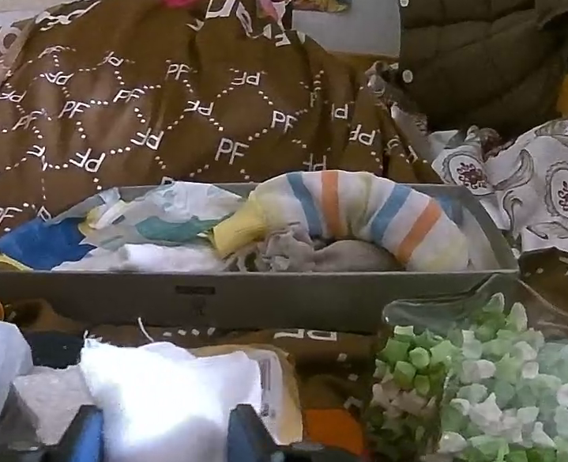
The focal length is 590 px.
Of the surface at (284,319) and the surface at (480,4), the one with the larger depth is the surface at (480,4).
Going straight from the surface at (509,430) to the surface at (480,4) covers 72.8 cm.
Along the camera's viewing axis, the surface at (509,430) is 17.5 cm out.
The estimated distance from the surface at (284,319) to the surface at (280,459) is 19.1 cm.
The picture puts the surface at (532,47) at a depth of 68.3 cm.
